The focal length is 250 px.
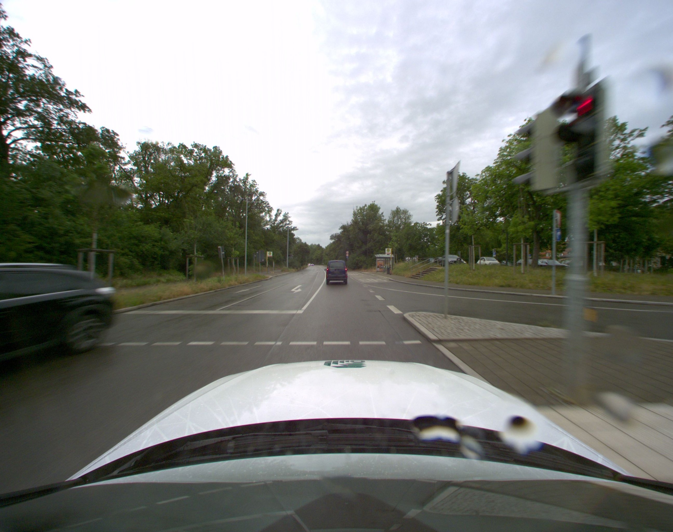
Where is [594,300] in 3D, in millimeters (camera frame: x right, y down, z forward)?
(9628, 1344, 9566)

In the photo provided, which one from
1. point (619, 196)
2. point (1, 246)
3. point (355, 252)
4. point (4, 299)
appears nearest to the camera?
point (4, 299)

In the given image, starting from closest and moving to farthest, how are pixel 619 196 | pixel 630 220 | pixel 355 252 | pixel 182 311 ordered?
pixel 182 311 < pixel 619 196 < pixel 630 220 < pixel 355 252

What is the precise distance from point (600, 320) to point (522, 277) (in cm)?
936

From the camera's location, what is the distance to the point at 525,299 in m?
10.2

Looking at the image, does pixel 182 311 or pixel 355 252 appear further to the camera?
pixel 355 252

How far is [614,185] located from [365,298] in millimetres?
16695

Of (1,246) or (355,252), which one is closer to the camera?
(1,246)

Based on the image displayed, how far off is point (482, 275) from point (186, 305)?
1670 cm

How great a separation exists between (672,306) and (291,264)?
51.2 m

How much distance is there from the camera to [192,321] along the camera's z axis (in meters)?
6.89

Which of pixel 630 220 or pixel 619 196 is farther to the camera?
pixel 630 220

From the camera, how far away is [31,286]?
412 cm

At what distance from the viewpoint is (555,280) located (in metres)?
11.1

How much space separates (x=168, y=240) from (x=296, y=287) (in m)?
15.0

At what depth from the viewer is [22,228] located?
509 inches

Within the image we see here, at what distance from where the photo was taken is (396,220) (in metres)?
57.6

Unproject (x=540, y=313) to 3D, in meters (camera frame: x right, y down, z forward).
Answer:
(5.83, 1.40, 7.37)

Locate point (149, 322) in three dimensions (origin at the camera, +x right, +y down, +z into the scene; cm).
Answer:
(-518, 153, 679)

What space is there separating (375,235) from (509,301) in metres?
42.0

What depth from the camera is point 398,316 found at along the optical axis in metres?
7.10

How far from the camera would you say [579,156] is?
2.55 metres

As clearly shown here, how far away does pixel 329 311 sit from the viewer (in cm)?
810
